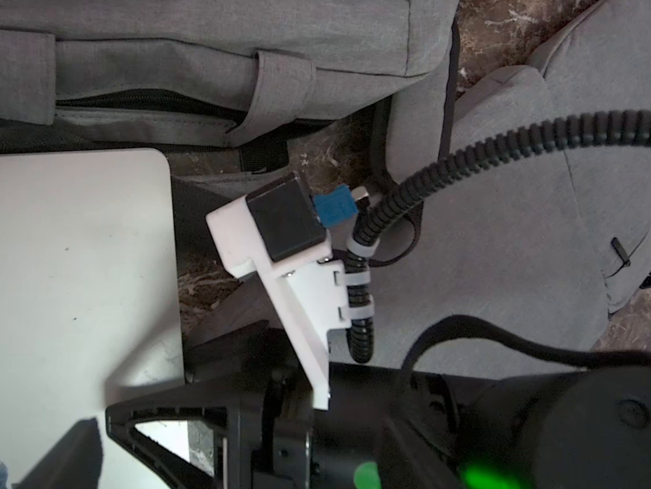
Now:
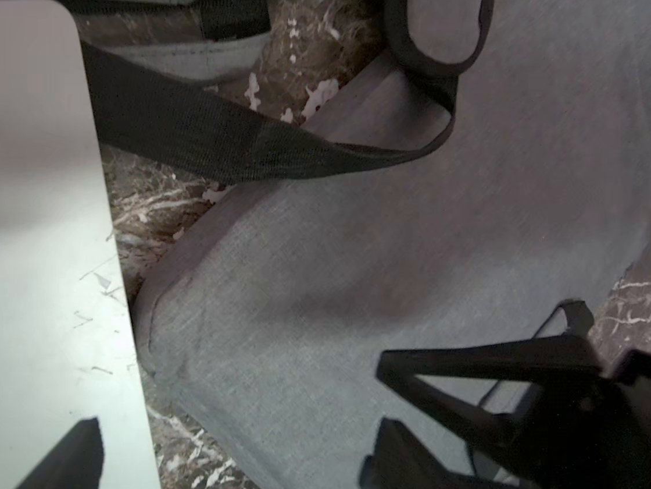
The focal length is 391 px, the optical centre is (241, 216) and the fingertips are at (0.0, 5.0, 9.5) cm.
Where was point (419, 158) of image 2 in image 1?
[396, 259]
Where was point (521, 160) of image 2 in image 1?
[478, 260]
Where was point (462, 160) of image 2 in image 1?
[429, 259]
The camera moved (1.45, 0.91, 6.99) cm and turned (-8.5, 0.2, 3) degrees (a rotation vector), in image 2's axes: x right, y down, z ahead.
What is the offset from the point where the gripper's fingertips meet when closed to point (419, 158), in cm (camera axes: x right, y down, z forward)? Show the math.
In image 1: (396, 259)
Lens distortion: small, but non-square pixels can throw off triangulation
Estimated depth ≈ 20.9 cm
Right of the camera ≈ 9.5 cm
Down from the camera ≈ -2.9 cm
From the fingertips = (right, down, depth) − fingertips = (9.5, -2.9, 20.9) − (0.0, 5.0, 9.5) = (9.5, -7.9, 11.4) cm
Between the fingers? no
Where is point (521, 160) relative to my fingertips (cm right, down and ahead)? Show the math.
In image 1: (478, 260)
Lens distortion: small
With the camera's turn undone = (478, 260) rotated by (8.5, -0.2, -3) degrees = (476, 189)
Shift in x = 476 − 521 = -45 px
Pixels from centre = 476 − 241 = 235 px
Depth = (focal length × move right − pixels from centre × move ahead) / shift = (391 × 1.45 − 235 × 6.99) / (-45) = (566.95 − 1642.65) / (-45) = -1075.7 / (-45) = 23.9 cm
Right of the camera ≈ 17.2 cm
Down from the camera ≈ -3.2 cm
From the fingertips = (right, down, depth) − fingertips = (17.2, -3.2, 23.9) − (0.0, 5.0, 9.5) = (17.2, -8.2, 14.4) cm
Between the fingers? no
